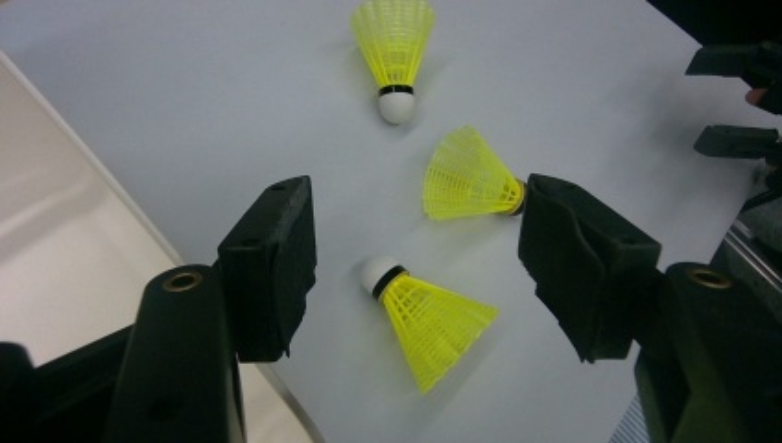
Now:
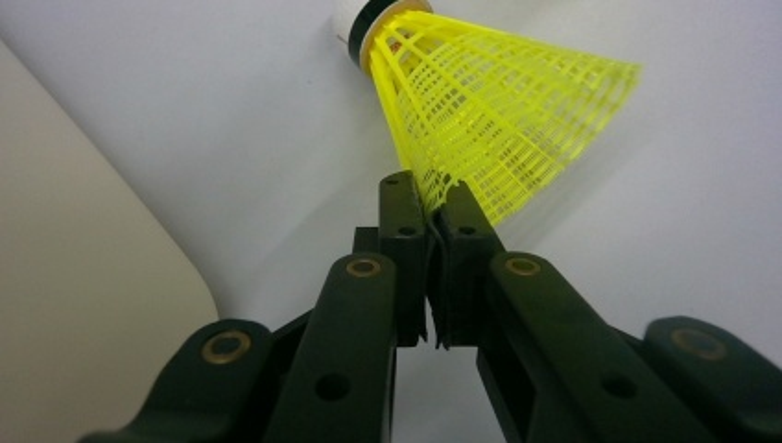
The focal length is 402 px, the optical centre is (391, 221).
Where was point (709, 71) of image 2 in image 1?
[532, 288]
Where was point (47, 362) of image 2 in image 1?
out of view
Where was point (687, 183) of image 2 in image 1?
[530, 341]
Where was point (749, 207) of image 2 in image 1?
[557, 352]
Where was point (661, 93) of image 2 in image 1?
[514, 298]
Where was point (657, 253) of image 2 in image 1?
[522, 378]
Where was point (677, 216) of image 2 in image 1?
[528, 358]
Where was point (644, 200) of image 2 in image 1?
[513, 350]
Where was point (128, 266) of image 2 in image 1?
[243, 399]
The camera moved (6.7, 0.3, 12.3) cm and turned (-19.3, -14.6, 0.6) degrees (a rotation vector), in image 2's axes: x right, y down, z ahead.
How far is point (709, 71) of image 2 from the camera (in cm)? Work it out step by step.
Same point in image 1: (532, 288)
Lens distortion: small
Without the rotation = (532, 288) rotated by (19.3, 14.6, -0.6) degrees = (663, 148)
Disparity in y = 148 − 71 = 77 px
Pixels from centre = 148 − 221 = -73 px
Depth = (focal length × move down − pixels from centre × move ahead) / disparity = (402 × 0.3 − (-73) × 12.3) / 77 = (120.6 − (-897.9)) / 77 = 1018.5 / 77 = 13.2 cm
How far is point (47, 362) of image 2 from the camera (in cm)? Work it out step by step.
Same point in image 1: out of view, so can't triangulate
Depth ≈ 13.3 cm
